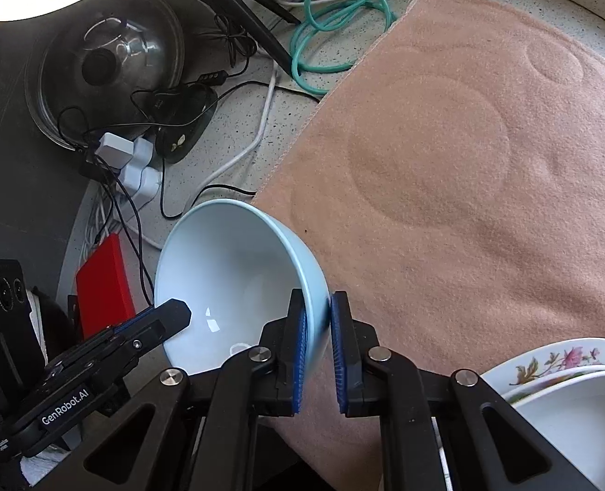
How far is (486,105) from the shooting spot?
5.96 inches

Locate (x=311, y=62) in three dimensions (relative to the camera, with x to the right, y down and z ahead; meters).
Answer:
(0.008, -0.212, 0.283)

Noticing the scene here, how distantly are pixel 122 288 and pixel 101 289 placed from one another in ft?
0.203

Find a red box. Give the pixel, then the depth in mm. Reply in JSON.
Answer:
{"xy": [105, 285], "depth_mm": 398}

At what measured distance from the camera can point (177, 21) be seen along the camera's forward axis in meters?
0.336

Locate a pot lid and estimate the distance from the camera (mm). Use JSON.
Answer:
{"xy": [110, 55], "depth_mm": 293}

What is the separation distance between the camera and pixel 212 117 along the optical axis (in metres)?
0.355

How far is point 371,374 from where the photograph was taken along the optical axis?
7.4 centimetres

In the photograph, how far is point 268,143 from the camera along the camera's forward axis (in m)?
0.291

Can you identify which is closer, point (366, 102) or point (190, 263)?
point (190, 263)

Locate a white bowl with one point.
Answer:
(600,424)

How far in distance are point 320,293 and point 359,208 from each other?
9.7cm

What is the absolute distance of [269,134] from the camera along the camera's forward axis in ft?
0.960

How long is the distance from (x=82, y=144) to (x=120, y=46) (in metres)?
0.185

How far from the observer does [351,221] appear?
0.644 feet

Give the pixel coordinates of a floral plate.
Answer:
[563,362]

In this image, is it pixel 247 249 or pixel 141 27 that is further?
pixel 141 27

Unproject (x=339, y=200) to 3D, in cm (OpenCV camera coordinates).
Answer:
(2.7, -3.2, 20.3)

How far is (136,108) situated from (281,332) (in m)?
0.475

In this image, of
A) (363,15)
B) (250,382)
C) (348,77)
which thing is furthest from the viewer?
(363,15)

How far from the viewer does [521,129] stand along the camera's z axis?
13.7 centimetres
